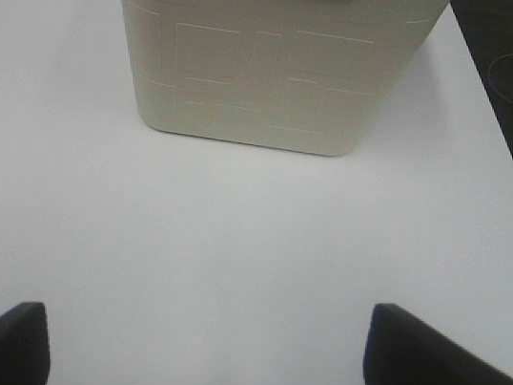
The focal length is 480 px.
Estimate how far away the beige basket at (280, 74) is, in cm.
38.4
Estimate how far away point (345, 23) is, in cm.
32.6
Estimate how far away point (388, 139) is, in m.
0.484
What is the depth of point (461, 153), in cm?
48.1
